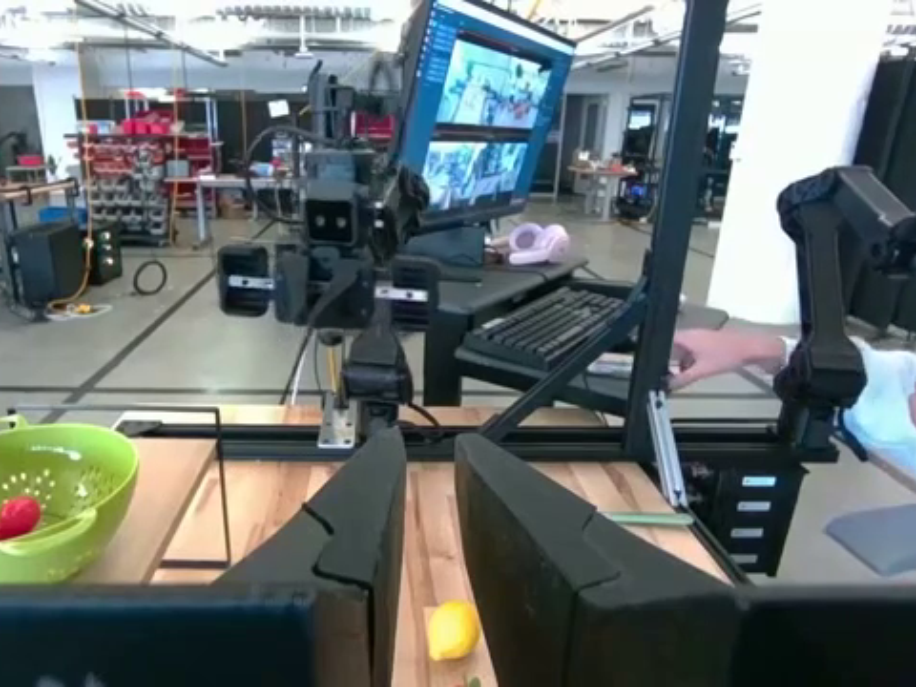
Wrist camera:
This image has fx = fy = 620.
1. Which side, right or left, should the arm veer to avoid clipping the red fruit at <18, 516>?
right
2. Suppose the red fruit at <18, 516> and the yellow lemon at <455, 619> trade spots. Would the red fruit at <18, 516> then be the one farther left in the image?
no
